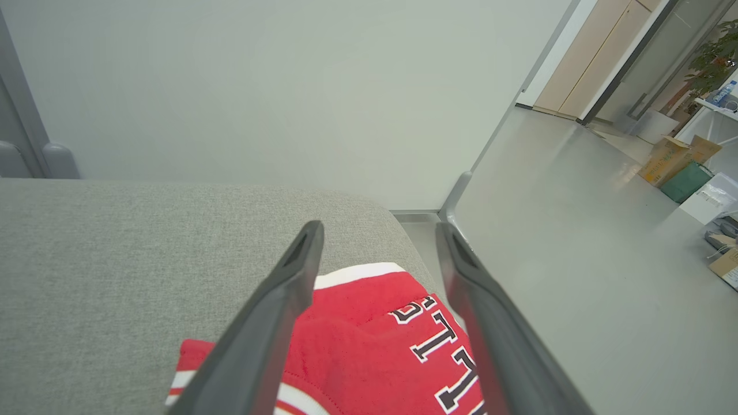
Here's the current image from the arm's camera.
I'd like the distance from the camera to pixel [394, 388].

~0.179 metres

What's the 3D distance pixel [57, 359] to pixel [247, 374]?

~0.212 metres

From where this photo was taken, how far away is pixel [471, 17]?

~0.558 metres

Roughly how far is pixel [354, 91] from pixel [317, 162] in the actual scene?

~0.177 metres

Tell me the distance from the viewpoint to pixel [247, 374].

~0.061 metres

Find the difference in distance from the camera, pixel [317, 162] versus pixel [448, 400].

~0.474 metres

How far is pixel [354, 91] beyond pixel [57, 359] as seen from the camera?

~0.414 metres

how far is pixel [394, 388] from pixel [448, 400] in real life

~0.040 metres

